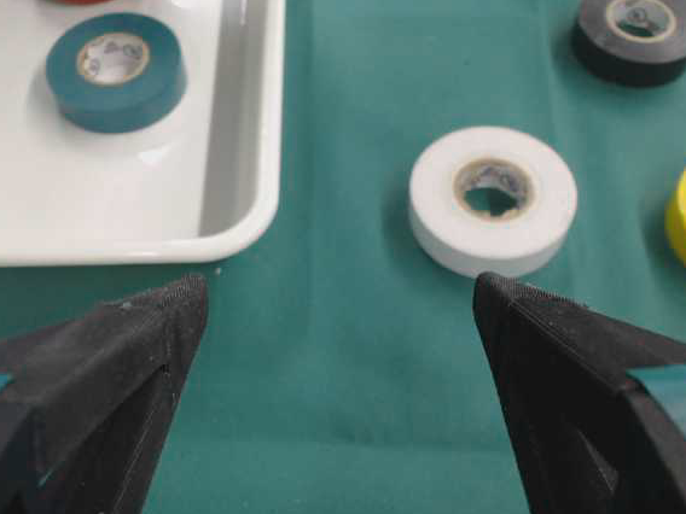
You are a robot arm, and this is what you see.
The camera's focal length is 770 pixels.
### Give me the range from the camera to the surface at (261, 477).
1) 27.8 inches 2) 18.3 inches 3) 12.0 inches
3

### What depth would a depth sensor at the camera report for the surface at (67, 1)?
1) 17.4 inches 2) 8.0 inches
1

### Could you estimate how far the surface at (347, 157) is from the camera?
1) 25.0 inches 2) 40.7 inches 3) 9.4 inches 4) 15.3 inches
4

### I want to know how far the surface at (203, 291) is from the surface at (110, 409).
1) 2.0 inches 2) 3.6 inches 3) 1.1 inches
1

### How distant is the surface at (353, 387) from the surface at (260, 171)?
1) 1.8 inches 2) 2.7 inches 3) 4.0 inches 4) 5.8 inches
3

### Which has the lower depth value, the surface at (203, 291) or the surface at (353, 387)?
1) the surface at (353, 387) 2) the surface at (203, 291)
2

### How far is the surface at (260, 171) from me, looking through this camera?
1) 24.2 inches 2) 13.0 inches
2

